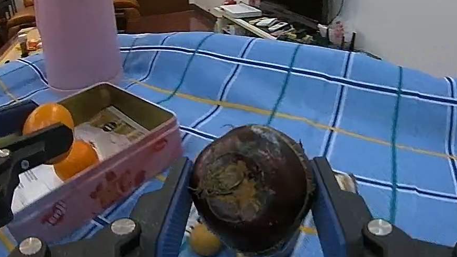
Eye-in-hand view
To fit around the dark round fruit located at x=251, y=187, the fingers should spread 42 mm.
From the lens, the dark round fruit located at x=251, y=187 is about 97 mm away.
